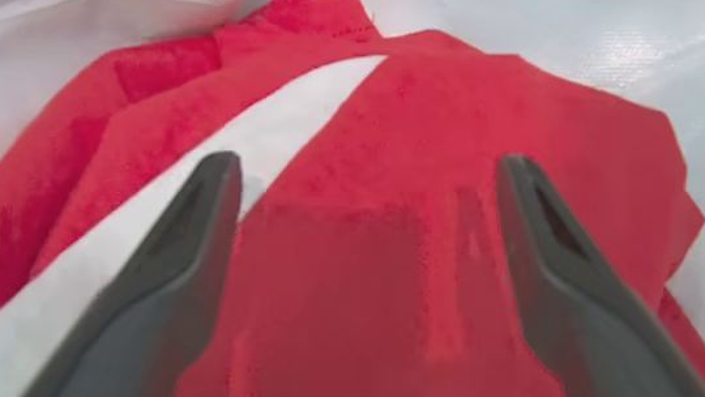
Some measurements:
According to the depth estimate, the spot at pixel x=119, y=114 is 13.8 centimeters from the camera.
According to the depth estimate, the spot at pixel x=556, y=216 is 8.9 centimeters from the camera.
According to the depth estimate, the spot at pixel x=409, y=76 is 13.8 centimeters from the camera.
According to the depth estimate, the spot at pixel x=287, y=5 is 16.6 centimeters from the camera.
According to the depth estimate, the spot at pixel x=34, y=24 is 13.4 centimeters from the camera.
